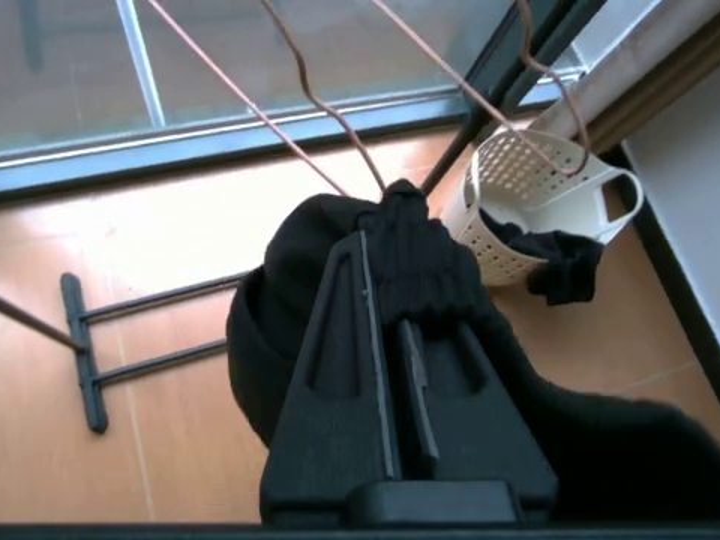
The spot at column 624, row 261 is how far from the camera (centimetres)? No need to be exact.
169
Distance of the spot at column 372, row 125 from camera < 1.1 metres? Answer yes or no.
No.
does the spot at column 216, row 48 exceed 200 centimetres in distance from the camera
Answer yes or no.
No.
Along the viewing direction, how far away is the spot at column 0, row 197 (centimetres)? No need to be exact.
124
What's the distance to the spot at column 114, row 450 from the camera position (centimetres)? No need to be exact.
114
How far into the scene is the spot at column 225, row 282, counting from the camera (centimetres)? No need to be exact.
132
